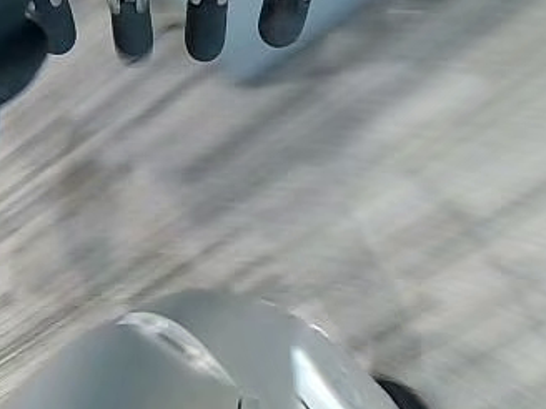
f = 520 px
1. Now find how far the surface at (248, 263) is from the surface at (503, 271).
29.7 cm
2. I'd like the distance from the camera to the surface at (122, 396).
16.9 cm
3. Measure the surface at (488, 190) to the surface at (273, 228), straight line.
26.0 cm
4. What's the length of the vector from the surface at (122, 396) to the surface at (530, 301)?
61.6 cm
5. The surface at (248, 263) — depth?
73.7 cm
6. What is the depth value of the surface at (503, 271)?
69.5 cm
